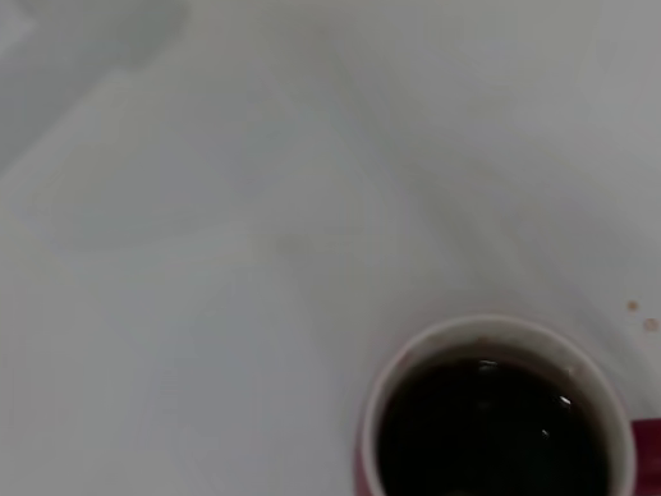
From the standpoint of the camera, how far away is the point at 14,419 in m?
0.326

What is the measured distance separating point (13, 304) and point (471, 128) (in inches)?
8.84

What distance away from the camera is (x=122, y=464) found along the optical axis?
12.32 inches

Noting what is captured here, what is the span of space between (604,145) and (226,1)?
0.206m

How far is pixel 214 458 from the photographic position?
31.0 centimetres

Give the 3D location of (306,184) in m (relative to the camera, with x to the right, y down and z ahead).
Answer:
(-0.011, -0.030, 0.362)

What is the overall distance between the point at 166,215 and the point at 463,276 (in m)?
0.140

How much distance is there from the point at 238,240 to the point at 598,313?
159 mm

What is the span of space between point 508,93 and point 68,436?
25.1 centimetres

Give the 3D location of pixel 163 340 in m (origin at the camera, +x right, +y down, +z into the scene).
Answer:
(-0.072, 0.040, 0.335)

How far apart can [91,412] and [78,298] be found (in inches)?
2.11

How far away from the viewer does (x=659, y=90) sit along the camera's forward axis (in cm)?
36.5

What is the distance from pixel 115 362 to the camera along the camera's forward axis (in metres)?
0.333

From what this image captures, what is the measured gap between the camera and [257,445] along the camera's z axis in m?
0.311

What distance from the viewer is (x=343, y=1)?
408 mm

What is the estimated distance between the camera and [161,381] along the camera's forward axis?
327 millimetres

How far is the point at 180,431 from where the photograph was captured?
317 millimetres

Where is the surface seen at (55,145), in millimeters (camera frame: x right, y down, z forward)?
(-135, -51, 386)
